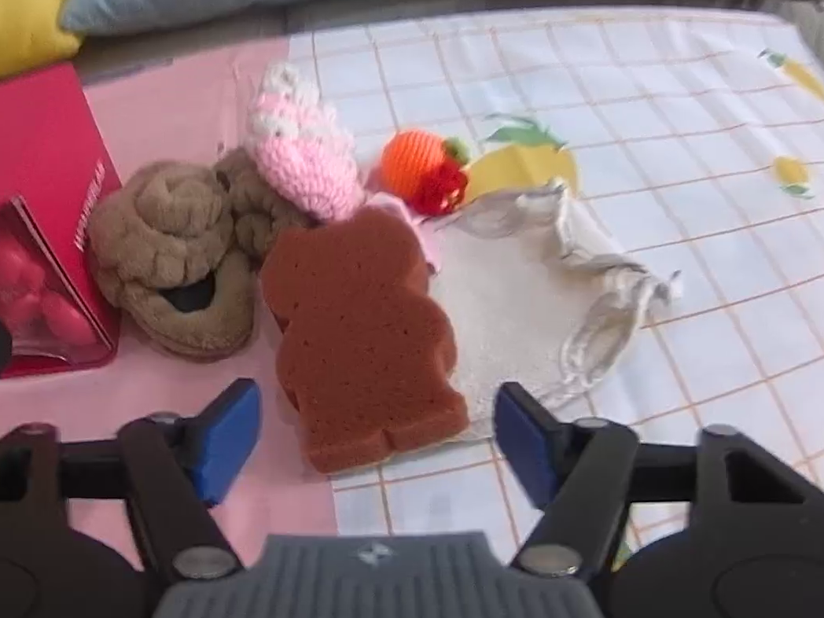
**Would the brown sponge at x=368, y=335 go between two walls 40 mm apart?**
No.

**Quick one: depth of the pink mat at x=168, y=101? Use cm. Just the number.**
45.3

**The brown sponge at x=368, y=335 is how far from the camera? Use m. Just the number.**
0.241

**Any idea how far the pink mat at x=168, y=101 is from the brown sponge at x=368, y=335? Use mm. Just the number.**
314

